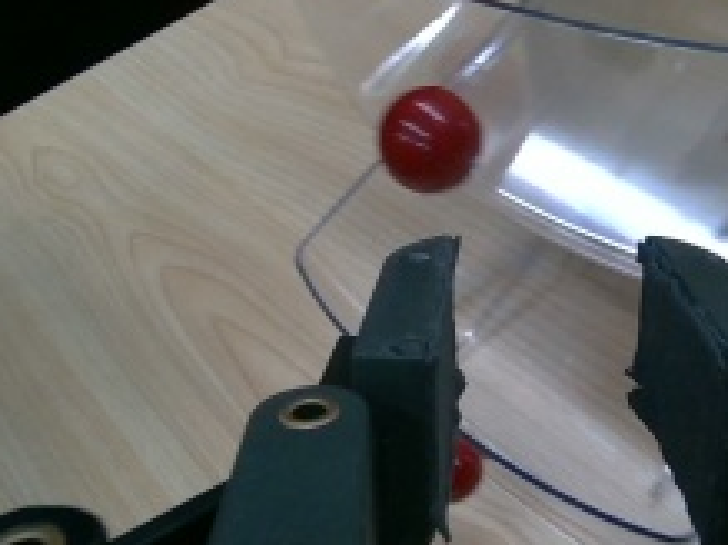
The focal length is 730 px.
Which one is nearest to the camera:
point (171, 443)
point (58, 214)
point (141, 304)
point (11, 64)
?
point (171, 443)

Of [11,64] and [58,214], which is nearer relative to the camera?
[58,214]

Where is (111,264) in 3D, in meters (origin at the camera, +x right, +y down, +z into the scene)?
(-0.098, -0.004, 0.309)

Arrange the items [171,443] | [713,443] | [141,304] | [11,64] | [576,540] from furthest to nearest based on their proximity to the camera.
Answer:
[11,64], [141,304], [171,443], [576,540], [713,443]

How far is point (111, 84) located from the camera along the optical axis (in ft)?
1.321

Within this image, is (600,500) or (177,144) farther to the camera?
(177,144)

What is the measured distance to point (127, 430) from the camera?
0.252 meters

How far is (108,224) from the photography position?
0.325 m

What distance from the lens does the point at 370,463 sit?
6.5cm

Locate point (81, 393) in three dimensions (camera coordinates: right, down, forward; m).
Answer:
(-0.094, 0.041, 0.268)

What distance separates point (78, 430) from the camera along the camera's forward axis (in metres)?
0.258

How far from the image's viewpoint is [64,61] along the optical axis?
0.493m

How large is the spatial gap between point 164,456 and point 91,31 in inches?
13.85

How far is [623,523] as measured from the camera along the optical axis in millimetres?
185

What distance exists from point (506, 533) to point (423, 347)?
138 millimetres

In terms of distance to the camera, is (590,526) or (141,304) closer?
(590,526)

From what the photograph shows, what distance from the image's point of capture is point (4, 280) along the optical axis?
1.045 feet

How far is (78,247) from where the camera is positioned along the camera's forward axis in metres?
0.320

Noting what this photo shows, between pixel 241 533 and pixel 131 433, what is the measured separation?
0.678 ft

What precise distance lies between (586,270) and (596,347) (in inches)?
1.24

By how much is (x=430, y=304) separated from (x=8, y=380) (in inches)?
9.42

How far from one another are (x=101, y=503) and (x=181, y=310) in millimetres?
72

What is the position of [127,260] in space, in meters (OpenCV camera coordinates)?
(-0.091, -0.005, 0.307)
